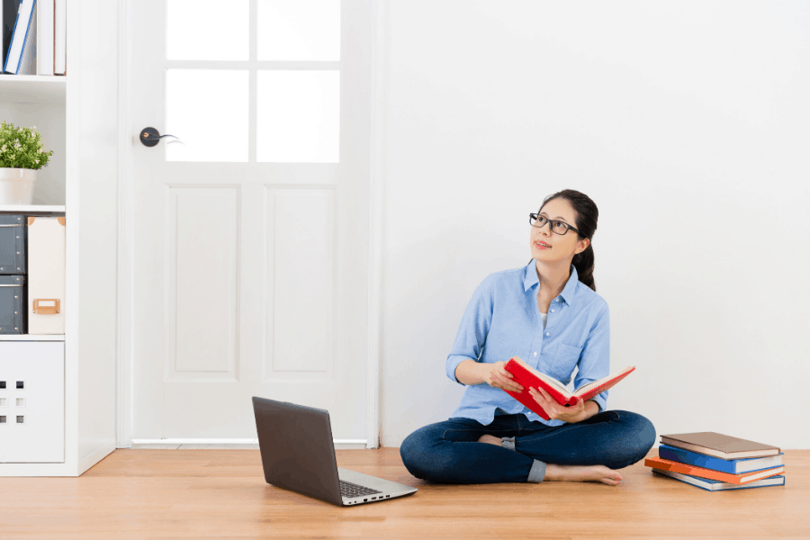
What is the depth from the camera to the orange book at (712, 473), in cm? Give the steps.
Edge pixels: (645, 463), (782, 472)
True size across the line of sight ≈ 39.1 cm
Apparent size = √((782 - 645)² + (472 - 463)²) = 137 px
Focal length ≈ 660 px
Distance = focal length × true size / apparent size = 660 × 39.1 / 137 = 188.4 cm
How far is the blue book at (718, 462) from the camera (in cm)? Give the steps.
Edge pixels: (658, 453), (781, 465)
True size across the line of sight ≈ 34.9 cm
Apparent size = √((781 - 658)² + (465 - 453)²) = 124 px
Distance = focal length × true size / apparent size = 660 × 34.9 / 124 = 185.8 cm
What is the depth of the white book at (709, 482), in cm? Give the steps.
Edge pixels: (653, 471), (784, 478)
True size across the line of sight ≈ 37.1 cm
Apparent size = √((784 - 653)² + (478 - 471)²) = 131 px
Distance = focal length × true size / apparent size = 660 × 37.1 / 131 = 186.9 cm
